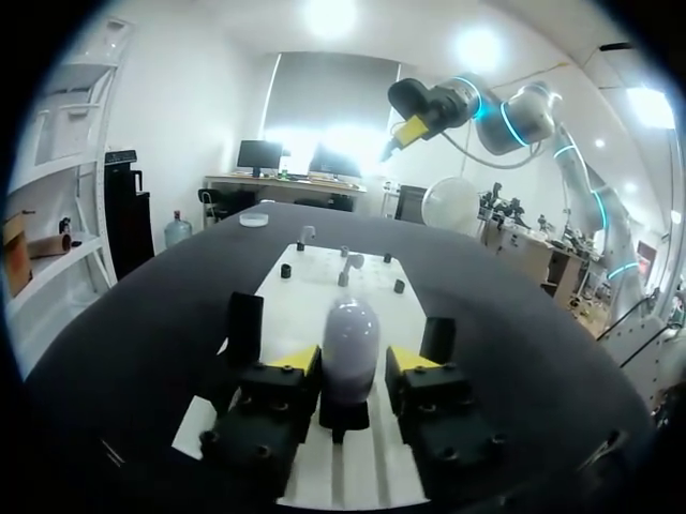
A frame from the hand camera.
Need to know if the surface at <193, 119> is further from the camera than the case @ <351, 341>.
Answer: Yes.
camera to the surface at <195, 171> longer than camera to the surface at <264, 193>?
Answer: No.
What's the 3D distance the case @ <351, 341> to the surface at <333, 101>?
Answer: 2.86 m.
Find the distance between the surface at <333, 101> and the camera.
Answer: 2.17 m.
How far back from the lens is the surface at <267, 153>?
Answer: 1.97 m.
